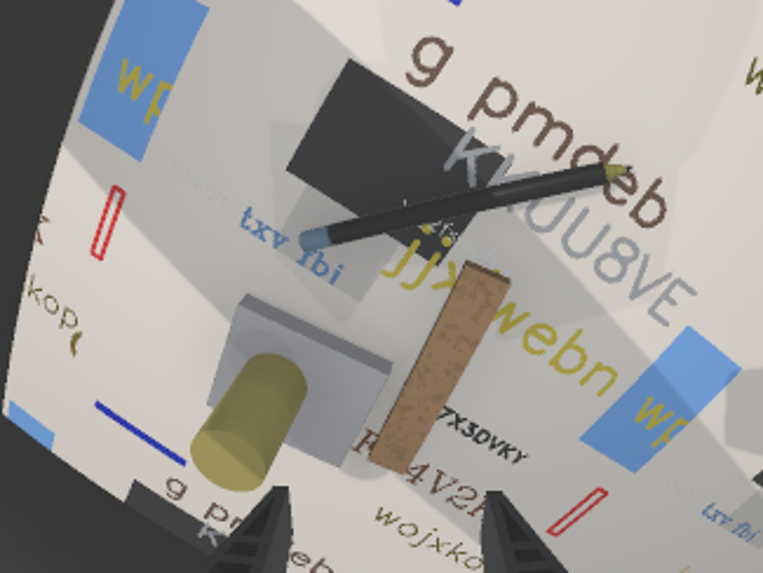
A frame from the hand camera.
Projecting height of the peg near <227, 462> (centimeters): 4.8 centimeters
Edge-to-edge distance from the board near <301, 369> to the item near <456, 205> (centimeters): 2.9 centimeters
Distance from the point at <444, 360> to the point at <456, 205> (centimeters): 5.8 centimeters
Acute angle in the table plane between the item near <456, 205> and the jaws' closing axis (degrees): 18 deg
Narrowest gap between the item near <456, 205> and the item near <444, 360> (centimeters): 1.6 centimeters
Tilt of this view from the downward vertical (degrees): 26 deg
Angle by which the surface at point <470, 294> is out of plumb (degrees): 89 deg
